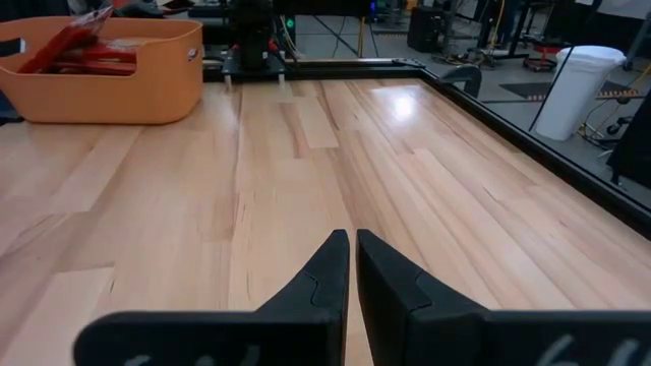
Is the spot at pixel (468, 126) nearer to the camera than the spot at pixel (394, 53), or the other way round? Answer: spot at pixel (468, 126)
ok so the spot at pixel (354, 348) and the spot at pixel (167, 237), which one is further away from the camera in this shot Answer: spot at pixel (167, 237)
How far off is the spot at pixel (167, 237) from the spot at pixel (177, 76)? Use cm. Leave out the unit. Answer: 27.0
